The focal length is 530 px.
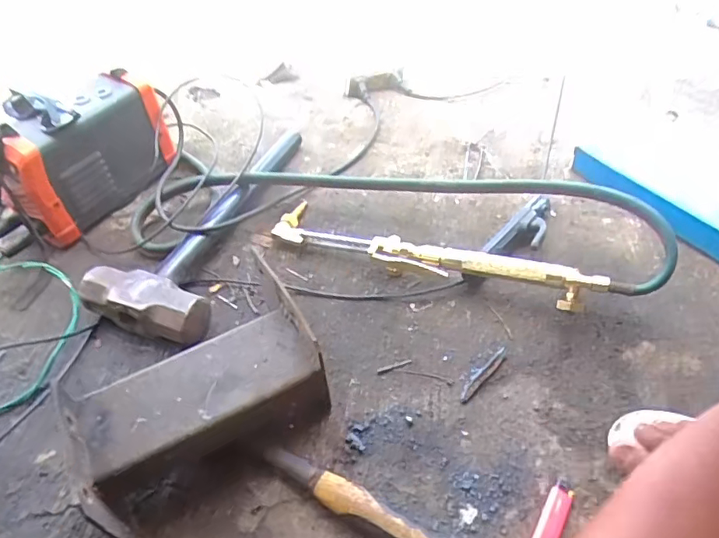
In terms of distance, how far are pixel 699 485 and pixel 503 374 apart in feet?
0.980

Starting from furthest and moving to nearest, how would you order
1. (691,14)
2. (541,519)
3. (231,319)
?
(691,14)
(231,319)
(541,519)

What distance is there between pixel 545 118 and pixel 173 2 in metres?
0.789

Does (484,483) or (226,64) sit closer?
(484,483)

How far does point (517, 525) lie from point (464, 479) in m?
0.063

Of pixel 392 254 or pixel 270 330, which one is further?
pixel 392 254

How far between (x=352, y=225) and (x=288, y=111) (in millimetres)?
315

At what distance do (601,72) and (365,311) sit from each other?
0.710 m

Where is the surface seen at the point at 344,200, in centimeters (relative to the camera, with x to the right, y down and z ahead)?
(-2.3, -10.3, 80.5)

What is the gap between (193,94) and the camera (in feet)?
3.395

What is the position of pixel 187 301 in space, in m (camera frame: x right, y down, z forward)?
(-0.205, 0.038, 0.635)

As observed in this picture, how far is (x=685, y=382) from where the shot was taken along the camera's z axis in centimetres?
58.6

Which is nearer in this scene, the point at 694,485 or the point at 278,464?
the point at 694,485

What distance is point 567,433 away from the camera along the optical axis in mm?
562

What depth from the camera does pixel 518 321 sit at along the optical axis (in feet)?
2.115

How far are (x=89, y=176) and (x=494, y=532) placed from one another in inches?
26.37

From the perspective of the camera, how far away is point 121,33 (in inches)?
47.14

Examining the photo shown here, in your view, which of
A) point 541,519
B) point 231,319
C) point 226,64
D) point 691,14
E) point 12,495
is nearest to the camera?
point 541,519

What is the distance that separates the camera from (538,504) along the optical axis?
52.1 cm

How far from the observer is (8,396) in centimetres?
62.4

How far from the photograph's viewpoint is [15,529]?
0.531 metres

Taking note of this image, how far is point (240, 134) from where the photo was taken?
93.9 centimetres

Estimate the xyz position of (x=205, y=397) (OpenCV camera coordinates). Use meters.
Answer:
(-0.149, 0.125, 0.517)
